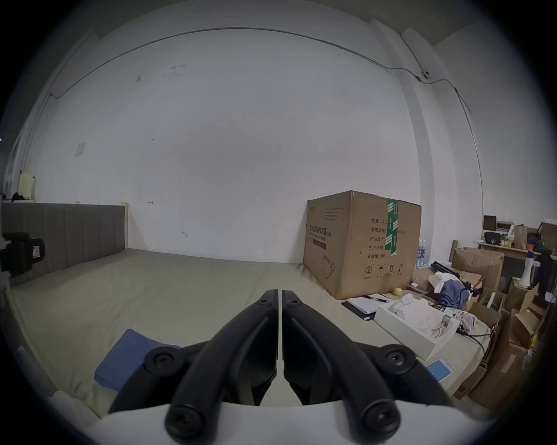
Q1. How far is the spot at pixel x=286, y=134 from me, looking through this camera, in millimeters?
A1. ~1211 mm

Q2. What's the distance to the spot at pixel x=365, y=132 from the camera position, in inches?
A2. ~52.3 in

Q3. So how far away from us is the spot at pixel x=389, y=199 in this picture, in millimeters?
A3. ~688 mm

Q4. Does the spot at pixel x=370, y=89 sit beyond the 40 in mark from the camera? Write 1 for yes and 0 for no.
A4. 1

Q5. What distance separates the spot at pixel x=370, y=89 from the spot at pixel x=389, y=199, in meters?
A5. ~1.679 m

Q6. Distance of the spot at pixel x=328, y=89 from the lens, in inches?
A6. ~48.9 in

